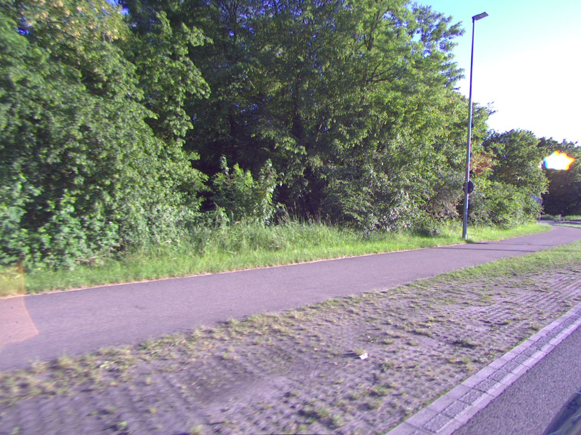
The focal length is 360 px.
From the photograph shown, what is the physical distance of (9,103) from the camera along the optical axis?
23.7 ft

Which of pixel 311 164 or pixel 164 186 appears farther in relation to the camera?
pixel 311 164

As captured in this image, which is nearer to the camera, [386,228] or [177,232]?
[177,232]

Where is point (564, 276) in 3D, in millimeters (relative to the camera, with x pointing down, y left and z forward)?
(1381, -6655, 8660)

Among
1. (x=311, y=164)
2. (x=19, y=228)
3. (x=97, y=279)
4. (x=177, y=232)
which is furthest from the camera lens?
(x=311, y=164)

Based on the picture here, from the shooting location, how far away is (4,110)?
698 cm

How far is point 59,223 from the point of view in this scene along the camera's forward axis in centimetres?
712

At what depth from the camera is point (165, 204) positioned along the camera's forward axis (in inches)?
399

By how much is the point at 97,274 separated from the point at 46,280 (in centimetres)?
77

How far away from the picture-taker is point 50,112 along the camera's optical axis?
7.38 m

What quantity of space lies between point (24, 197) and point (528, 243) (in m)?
18.3

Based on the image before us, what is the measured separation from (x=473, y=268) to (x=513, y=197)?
764 inches

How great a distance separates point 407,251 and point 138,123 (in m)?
8.89

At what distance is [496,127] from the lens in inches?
1135

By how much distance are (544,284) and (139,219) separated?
8.91 m

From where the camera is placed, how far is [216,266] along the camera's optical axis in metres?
7.93

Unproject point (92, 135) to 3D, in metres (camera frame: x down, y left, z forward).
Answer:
(-1.64, 4.09, 7.51)

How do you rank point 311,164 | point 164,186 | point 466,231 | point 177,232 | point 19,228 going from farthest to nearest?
point 466,231, point 311,164, point 164,186, point 177,232, point 19,228

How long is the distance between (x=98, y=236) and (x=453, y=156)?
19.1 m

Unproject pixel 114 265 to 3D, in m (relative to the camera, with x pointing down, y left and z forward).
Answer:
(0.92, 3.49, 7.24)

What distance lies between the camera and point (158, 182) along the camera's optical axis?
965 cm

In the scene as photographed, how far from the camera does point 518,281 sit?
313 inches

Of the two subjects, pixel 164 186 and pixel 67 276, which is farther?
pixel 164 186
